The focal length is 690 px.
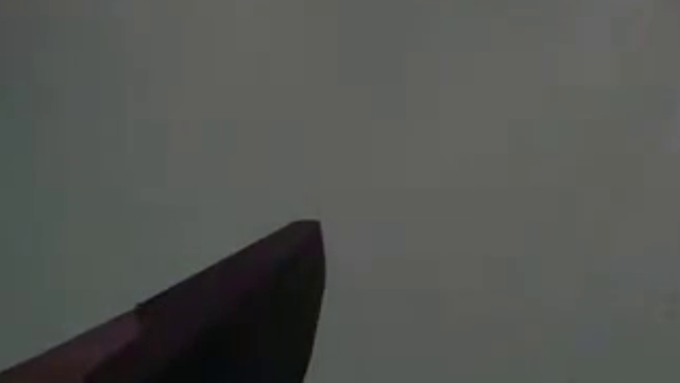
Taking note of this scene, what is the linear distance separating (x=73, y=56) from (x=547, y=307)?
239 millimetres

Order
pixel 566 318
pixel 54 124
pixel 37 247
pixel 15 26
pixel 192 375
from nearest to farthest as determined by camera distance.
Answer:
pixel 192 375 < pixel 566 318 < pixel 37 247 < pixel 54 124 < pixel 15 26

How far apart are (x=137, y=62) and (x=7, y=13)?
8.5 centimetres

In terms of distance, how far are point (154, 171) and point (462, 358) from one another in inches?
5.41

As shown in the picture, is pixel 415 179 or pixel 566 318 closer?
pixel 566 318

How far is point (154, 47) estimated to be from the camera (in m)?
0.33

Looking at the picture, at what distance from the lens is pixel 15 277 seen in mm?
244

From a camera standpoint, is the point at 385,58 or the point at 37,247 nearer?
the point at 37,247

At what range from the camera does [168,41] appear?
13.20 inches

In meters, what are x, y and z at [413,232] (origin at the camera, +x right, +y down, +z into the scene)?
(0.026, 0.014, 0.238)

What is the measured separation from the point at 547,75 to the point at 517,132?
42 millimetres

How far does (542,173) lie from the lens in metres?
0.25

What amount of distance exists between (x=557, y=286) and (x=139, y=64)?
21.0 centimetres

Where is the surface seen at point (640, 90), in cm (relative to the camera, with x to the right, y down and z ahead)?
(13.0, -4.3, 27.9)

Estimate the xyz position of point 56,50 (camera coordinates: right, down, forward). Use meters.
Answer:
(-0.125, -0.065, 0.338)

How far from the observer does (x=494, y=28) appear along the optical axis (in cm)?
32.2

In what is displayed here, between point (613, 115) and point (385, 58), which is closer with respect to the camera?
point (613, 115)

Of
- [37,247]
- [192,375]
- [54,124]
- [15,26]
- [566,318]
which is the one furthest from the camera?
[15,26]

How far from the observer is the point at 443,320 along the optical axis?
0.697 ft

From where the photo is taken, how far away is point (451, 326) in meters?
0.21

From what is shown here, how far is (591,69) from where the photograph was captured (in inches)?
11.53

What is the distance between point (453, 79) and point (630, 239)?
0.11 m

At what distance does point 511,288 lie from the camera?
0.712 ft
